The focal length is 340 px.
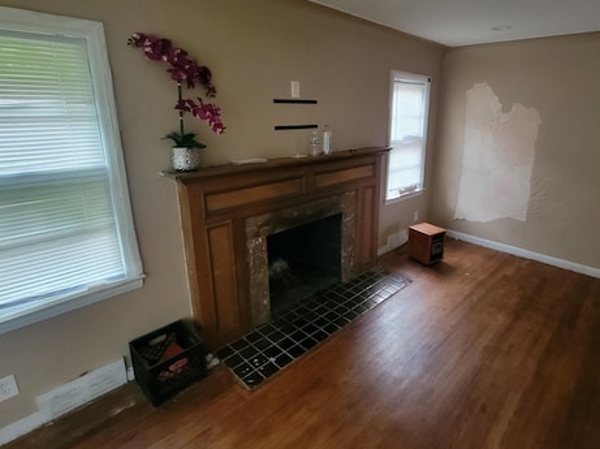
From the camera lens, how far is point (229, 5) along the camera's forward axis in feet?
6.46

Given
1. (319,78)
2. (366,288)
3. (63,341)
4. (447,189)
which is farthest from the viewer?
(447,189)

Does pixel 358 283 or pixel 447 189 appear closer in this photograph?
pixel 358 283

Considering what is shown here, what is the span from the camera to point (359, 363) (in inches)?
86.5

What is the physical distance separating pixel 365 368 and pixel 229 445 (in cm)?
85

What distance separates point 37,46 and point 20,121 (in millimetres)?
332

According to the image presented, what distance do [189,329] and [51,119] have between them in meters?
1.37

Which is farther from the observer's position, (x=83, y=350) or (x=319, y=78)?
(x=319, y=78)

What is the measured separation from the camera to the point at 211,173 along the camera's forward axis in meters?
1.98

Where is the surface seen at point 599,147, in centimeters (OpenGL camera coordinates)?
(276, 70, -269)

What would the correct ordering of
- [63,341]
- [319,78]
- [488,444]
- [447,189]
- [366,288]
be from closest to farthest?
[488,444], [63,341], [319,78], [366,288], [447,189]

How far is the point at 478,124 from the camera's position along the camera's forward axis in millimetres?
3486

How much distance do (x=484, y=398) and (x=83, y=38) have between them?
2756mm

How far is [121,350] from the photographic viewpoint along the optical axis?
83.3 inches

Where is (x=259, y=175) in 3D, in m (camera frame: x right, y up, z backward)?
(-0.25, 0.33, -2.25)

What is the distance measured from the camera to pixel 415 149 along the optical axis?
12.3ft

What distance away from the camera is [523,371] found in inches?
79.4

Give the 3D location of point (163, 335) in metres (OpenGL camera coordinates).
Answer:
(-0.80, -0.65, -2.21)

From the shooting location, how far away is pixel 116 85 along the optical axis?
68.2 inches

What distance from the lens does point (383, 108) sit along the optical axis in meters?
3.12

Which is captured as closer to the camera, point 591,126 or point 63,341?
point 63,341

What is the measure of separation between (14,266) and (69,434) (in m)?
0.88

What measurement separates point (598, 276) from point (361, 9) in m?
3.30
